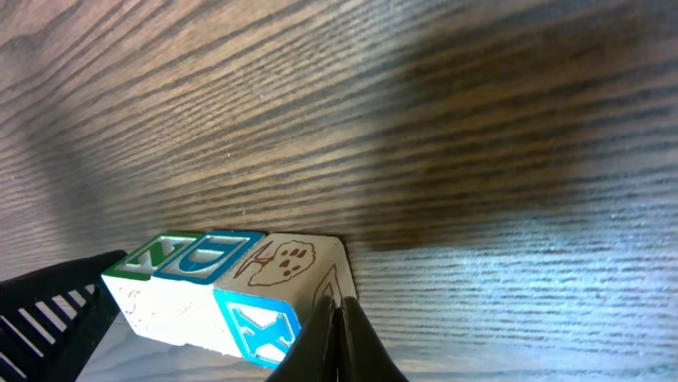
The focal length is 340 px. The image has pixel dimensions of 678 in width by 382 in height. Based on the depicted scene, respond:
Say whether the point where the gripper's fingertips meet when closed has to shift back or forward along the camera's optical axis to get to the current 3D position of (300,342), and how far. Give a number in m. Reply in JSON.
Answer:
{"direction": "back", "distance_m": 0.028}

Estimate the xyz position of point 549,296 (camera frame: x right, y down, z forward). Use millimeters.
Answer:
(57, 29, 91)

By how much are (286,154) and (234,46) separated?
0.116 ft

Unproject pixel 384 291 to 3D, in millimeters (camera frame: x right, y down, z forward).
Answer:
(16, 34, 114)

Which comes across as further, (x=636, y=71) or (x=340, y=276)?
(x=340, y=276)

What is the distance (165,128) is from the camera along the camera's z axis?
0.128 metres

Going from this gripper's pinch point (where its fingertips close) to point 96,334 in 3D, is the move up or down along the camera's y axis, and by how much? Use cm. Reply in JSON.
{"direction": "down", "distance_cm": 2.1}

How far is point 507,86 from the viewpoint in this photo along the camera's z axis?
0.249 feet

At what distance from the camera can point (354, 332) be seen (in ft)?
0.232

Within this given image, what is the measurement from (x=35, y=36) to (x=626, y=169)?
0.205 meters

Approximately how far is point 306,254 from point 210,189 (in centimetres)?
5.0

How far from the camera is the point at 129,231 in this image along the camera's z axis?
168mm

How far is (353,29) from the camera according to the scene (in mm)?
85

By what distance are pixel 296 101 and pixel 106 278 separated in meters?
0.099

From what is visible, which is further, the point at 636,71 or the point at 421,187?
the point at 421,187

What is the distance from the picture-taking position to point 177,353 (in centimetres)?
20.1

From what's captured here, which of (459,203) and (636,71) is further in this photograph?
(459,203)

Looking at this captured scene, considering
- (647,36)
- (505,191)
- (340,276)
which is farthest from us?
(340,276)

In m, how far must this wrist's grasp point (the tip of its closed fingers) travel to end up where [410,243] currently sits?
0.030

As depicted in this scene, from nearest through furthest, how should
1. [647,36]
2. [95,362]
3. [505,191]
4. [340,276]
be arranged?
1. [647,36]
2. [505,191]
3. [340,276]
4. [95,362]

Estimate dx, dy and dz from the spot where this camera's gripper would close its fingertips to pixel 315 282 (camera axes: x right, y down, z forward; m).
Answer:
(-0.006, -0.009, 0.002)

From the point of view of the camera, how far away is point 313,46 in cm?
9.1

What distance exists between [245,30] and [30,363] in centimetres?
13.4

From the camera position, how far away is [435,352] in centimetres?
11.6

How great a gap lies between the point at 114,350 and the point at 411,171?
0.261 metres

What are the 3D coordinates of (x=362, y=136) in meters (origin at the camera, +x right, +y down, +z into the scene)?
(0.007, -0.015, 0.095)

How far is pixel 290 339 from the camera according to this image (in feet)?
0.307
